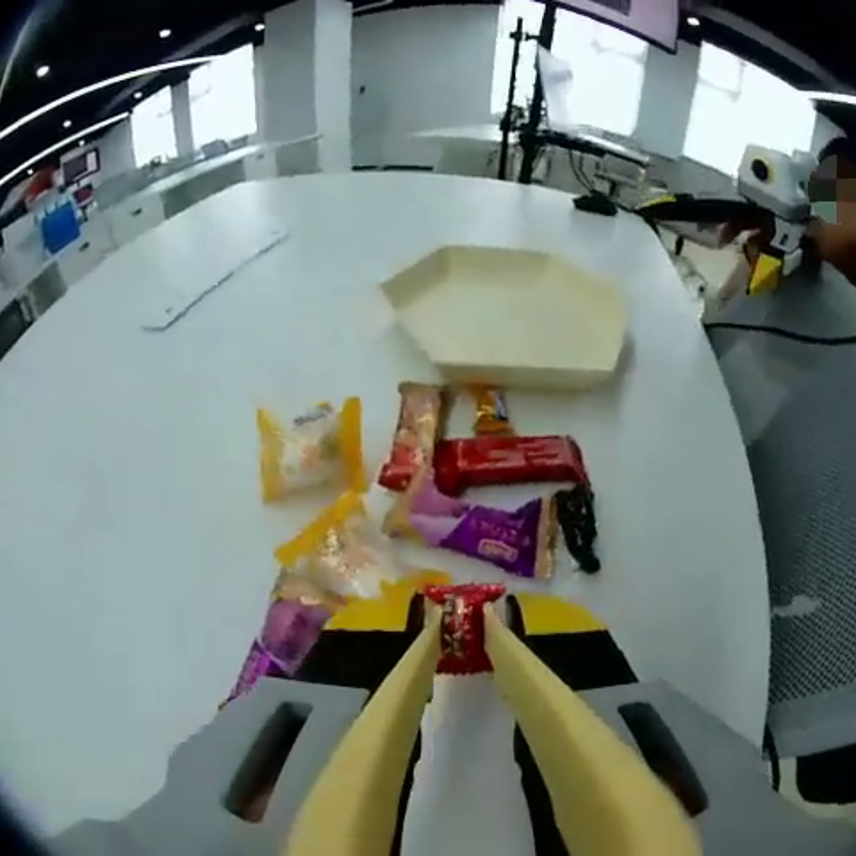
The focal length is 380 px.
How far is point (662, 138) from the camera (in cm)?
285.1
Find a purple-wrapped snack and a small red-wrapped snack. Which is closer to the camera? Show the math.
Purple-wrapped snack: at (514, 539), depth ≈ 17.4 cm
Small red-wrapped snack: at (475, 462), depth ≈ 20.5 cm
Depths: 17.4 < 20.5
Closer: purple-wrapped snack
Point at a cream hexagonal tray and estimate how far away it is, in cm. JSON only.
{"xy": [500, 316], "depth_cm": 32.0}
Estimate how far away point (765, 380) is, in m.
0.26
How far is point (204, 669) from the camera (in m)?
0.13
